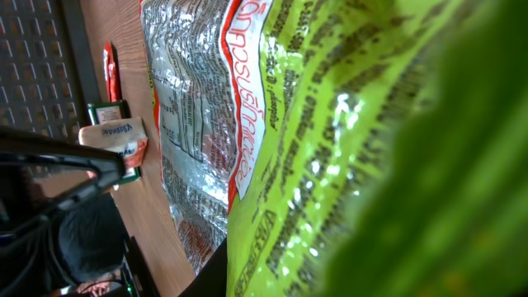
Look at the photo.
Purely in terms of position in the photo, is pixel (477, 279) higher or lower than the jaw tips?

lower

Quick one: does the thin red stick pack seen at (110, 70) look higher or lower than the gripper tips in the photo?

higher

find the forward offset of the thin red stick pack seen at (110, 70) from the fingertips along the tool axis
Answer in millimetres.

238 millimetres

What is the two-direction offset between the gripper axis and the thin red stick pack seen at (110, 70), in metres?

left 0.173 metres and up 0.026 metres

